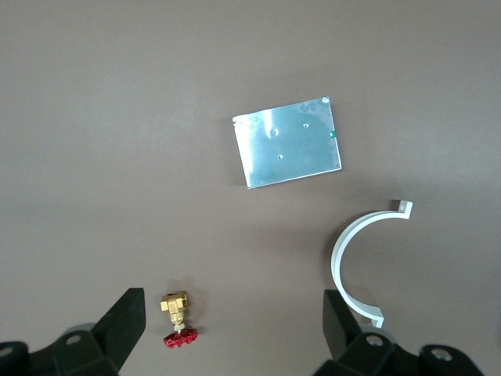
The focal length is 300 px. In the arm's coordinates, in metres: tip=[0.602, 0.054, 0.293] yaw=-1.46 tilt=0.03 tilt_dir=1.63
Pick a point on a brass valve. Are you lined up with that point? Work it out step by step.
Brass valve: pixel (176, 316)
Where the gripper would land: (251, 215)
Error right in the image ≈ -0.115 m
Error up in the image ≈ -0.151 m
Image right, in the arm's axes = (cos(yaw), sin(yaw)) = (cos(-1.46), sin(-1.46)) = (0.111, -0.994)
Image up, in the arm's axes = (-sin(yaw), cos(yaw)) = (0.994, 0.111)
Move = error right × image right + error up × image up = -0.115 × (0.111, -0.994) + (-0.151) × (0.994, 0.111) = (-0.163, 0.098) m
New position = tip + move = (0.602, 0.054) + (-0.163, 0.098) = (0.439, 0.152) m
Length of the move = √((-0.163)² + 0.098²) = 0.190 m
Lined up (within 0.02 m)? 0.190 ≥ 0.02, so no
